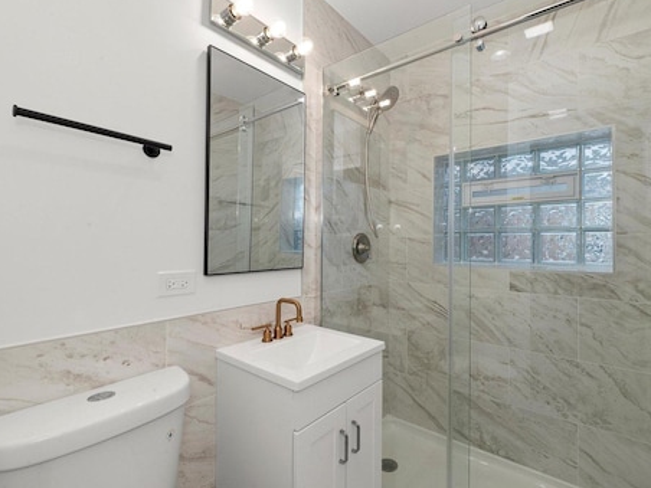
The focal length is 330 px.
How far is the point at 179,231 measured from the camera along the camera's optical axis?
3.78 ft

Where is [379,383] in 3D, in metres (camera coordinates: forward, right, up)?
(1.28, 0.23, -0.56)

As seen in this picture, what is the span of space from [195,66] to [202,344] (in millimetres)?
981

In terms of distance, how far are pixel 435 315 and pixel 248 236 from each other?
95 cm

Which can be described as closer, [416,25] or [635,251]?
[635,251]

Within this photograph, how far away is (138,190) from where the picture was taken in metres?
1.06

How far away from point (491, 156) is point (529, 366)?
1118mm

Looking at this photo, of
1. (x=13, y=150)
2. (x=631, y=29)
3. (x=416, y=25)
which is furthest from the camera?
(x=416, y=25)

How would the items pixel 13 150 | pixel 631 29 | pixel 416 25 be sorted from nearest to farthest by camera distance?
pixel 13 150 → pixel 631 29 → pixel 416 25

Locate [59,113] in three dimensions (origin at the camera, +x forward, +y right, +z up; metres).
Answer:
(0.92, -0.69, 0.35)

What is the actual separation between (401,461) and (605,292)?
1268 millimetres

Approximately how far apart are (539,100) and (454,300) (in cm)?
111

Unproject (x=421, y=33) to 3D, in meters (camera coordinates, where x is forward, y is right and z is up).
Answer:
(1.57, 0.49, 1.04)

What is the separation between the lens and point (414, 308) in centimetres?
168

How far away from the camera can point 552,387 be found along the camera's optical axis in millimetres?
1534

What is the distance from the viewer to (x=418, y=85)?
62.3 inches

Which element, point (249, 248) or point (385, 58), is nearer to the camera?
point (249, 248)

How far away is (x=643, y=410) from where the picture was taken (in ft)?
4.32

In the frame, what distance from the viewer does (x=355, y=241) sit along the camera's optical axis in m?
1.78

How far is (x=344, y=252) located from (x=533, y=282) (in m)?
0.98

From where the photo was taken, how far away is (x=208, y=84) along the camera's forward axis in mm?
1200

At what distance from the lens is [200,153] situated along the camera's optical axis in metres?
1.20
